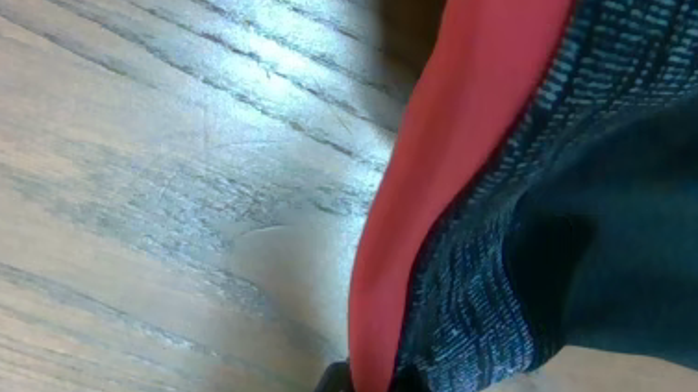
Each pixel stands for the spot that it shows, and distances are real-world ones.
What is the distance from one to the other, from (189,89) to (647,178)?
99 mm

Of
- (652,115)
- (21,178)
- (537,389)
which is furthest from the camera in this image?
(537,389)

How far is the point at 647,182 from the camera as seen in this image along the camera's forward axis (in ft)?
0.42

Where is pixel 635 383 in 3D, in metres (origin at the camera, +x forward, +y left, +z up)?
(0.166, -0.080, -0.053)

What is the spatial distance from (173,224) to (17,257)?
47 millimetres

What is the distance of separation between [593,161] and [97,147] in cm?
10.9

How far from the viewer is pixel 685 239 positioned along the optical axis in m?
0.14

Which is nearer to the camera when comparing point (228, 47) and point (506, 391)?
point (228, 47)

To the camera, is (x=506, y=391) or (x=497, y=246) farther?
(x=506, y=391)

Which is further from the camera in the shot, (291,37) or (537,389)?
(537,389)

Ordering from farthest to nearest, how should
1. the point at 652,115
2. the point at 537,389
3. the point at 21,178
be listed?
the point at 537,389, the point at 21,178, the point at 652,115

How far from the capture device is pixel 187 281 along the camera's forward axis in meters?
0.16

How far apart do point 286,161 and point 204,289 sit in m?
0.05

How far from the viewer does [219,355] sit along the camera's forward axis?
176 millimetres

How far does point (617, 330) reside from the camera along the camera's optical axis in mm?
151

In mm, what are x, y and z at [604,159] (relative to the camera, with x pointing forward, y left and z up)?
(125, -54, 8)

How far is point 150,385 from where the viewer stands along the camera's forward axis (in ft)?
0.62

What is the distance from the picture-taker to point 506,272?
0.14m

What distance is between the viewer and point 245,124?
13.0cm

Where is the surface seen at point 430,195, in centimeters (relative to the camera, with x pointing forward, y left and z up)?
(9.0, -1.2, 0.0)

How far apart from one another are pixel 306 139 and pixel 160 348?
8.5cm

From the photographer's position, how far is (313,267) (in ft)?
0.50
